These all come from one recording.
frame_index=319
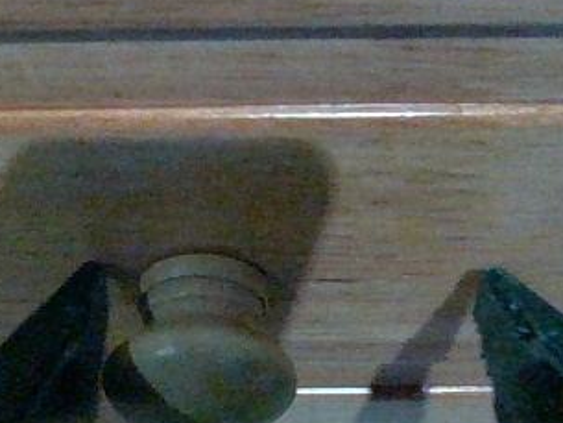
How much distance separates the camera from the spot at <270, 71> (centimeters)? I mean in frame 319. The camera is 7.5 cm from the spot at <270, 71>.
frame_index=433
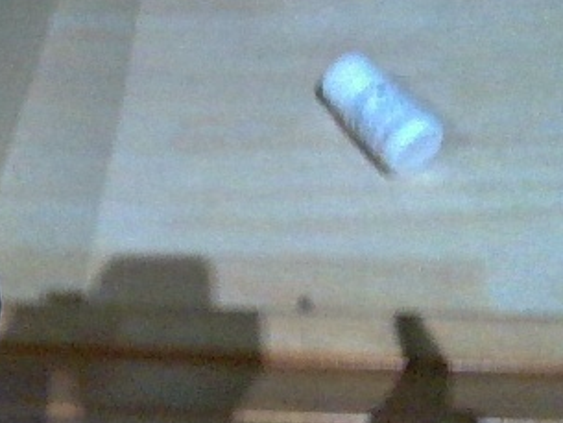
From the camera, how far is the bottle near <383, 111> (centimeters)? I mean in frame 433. About 33.6 cm from the camera.
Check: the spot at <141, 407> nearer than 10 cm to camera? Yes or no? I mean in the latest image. no
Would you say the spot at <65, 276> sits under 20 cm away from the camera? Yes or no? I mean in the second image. no
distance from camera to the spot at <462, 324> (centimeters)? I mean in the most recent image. Roughly 19.0 cm from the viewpoint.
